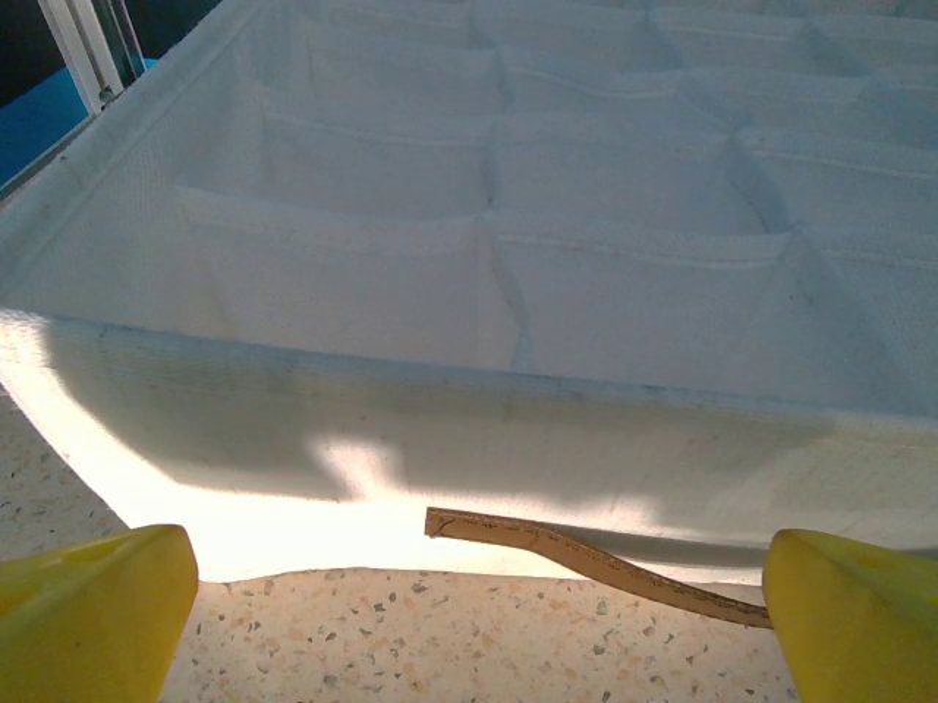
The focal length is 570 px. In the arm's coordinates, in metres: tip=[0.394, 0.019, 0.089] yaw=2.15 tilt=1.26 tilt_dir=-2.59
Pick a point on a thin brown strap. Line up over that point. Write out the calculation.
Thin brown strap: pixel (588, 554)
Spot straight below the gripper: (452, 689)
Error right in the picture ≈ 0.025 m
Error up in the picture ≈ 0.012 m
Picture right, in the arm's axes = (cos(yaw), sin(yaw)) = (cos(2.15), sin(2.15)) = (-0.547, 0.837)
Picture up, in the arm's axes = (-sin(yaw), cos(yaw)) = (-0.837, -0.547)
Move = error right * picture right + error up * picture up = 0.025 * (-0.547, 0.837) + 0.012 * (-0.837, -0.547) = (-0.024, 0.014) m
New position = tip + move = (0.394, 0.019) + (-0.024, 0.014) = (0.370, 0.033) m
Length of the move = sqrt((-0.024)^2 + 0.014^2) = 0.028 m
Already lined up (within 0.02 m)? 0.028 >= 0.02, so no
